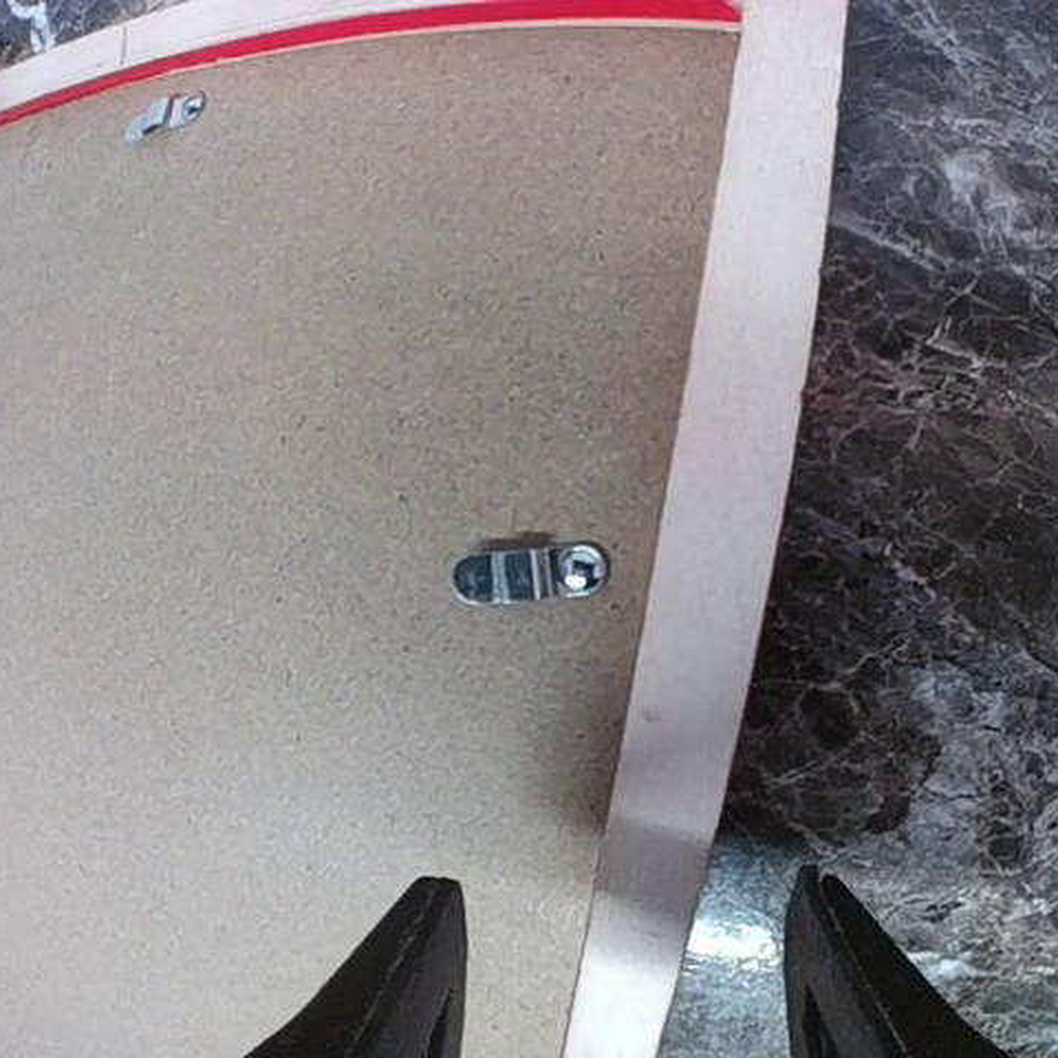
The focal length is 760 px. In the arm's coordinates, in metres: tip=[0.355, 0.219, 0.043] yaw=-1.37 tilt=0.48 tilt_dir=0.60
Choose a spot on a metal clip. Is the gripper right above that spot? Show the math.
Metal clip: pixel (563, 571)
Going straight down, the gripper lands at: (640, 883)
Gap right in the picture ≈ -0.013 m
Gap up in the picture ≈ 0.046 m
Picture right, in the arm's axes = (cos(yaw), sin(yaw)) = (cos(-1.37), sin(-1.37)) = (0.199, -0.980)
Picture up, in the arm's axes = (-sin(yaw), cos(yaw)) = (0.980, 0.199)
Move = gap right × picture right + gap up × picture up = -0.013 × (0.199, -0.980) + 0.046 × (0.980, 0.199) = (0.042, 0.022) m
Target = tip + move = (0.355, 0.219) + (0.042, 0.022) = (0.397, 0.241) m
Distance to move = √(0.042² + 0.022²) = 0.047 m
Lined up (within 0.02 m)? 0.047 ≥ 0.02, so no
